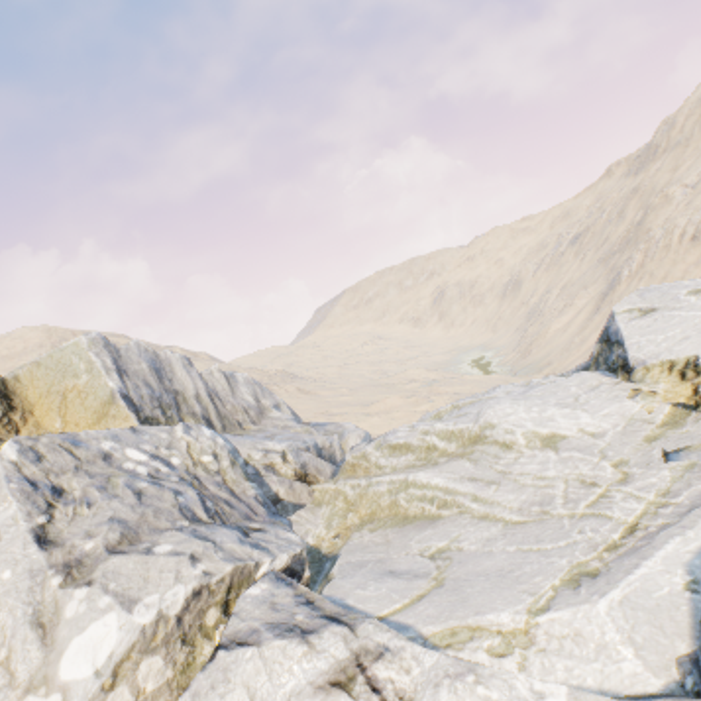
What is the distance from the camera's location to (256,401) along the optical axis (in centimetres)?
2819

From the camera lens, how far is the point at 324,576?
11.4 metres

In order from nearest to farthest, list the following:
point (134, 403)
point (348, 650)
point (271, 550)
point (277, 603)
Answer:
1. point (348, 650)
2. point (277, 603)
3. point (271, 550)
4. point (134, 403)

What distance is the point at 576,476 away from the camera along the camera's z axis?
10649 millimetres

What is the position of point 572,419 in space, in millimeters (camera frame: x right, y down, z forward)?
(4300, 1371, 12430)

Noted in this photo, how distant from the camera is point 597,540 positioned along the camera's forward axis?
8.88 metres

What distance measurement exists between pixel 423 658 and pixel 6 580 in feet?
17.8

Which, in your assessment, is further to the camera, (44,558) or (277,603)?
(44,558)

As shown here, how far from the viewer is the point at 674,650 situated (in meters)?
6.94

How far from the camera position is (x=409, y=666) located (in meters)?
5.41

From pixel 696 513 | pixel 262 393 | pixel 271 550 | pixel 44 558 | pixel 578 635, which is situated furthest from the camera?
pixel 262 393

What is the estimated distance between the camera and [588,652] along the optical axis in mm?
7119

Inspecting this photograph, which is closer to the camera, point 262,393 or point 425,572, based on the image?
point 425,572

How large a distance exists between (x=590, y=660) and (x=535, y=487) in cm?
409

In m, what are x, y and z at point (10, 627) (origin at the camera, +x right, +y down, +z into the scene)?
(-3.90, 3.19, 6.99)

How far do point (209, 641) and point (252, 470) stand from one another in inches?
336

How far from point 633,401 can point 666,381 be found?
27.3 inches

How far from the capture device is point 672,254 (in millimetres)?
70410

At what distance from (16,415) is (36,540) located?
38.9ft

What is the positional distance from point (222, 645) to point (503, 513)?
6.09 m

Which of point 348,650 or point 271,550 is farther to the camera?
point 271,550

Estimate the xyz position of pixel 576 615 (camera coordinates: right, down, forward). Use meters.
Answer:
(2.62, 3.12, 7.42)

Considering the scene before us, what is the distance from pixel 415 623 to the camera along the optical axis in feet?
27.4
